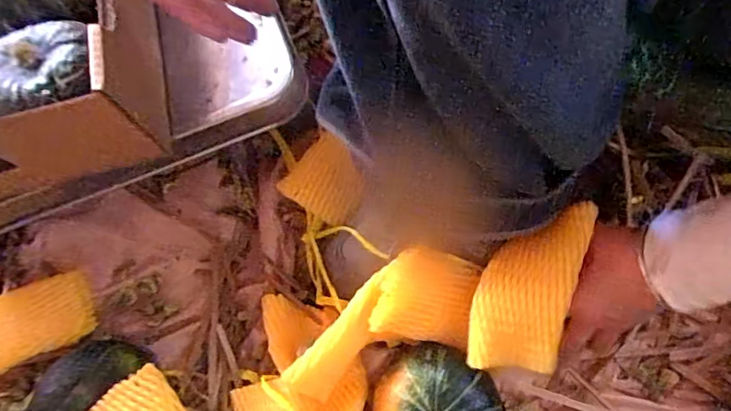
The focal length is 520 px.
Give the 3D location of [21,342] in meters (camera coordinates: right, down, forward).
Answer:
(-0.289, 0.120, 0.484)

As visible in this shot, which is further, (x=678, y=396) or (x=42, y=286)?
(x=42, y=286)

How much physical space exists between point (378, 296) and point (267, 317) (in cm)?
10.6

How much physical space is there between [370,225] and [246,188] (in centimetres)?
15.4

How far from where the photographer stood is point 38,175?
433 millimetres

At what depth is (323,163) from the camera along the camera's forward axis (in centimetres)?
48.7

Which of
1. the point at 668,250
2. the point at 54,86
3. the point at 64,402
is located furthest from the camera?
the point at 64,402

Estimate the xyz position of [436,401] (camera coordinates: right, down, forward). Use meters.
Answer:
(0.054, 0.148, 0.376)

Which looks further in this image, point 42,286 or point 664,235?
point 42,286

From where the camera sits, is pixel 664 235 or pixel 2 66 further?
pixel 2 66

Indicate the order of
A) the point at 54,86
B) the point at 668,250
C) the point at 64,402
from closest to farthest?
the point at 668,250 < the point at 54,86 < the point at 64,402

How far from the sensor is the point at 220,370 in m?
0.447

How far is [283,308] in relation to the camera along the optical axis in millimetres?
447

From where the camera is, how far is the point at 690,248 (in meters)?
0.303

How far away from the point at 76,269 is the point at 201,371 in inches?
6.05

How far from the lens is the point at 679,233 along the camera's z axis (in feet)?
1.030

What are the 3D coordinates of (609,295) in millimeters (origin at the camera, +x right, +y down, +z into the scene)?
(215, 79, 427)

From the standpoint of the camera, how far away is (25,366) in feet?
1.576

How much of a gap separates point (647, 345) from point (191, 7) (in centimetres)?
43.5

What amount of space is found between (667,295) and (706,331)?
15.3 centimetres

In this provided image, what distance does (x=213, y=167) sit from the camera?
0.533 m

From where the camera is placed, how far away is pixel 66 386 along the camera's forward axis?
0.479 metres

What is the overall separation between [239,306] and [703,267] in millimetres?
376
